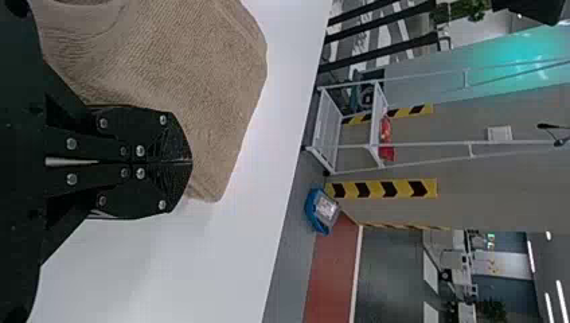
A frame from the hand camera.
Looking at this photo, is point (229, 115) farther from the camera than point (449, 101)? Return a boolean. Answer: False
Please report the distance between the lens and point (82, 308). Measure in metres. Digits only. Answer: 0.19
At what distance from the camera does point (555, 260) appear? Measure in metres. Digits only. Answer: 7.56
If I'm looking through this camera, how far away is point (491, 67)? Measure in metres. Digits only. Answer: 1.84
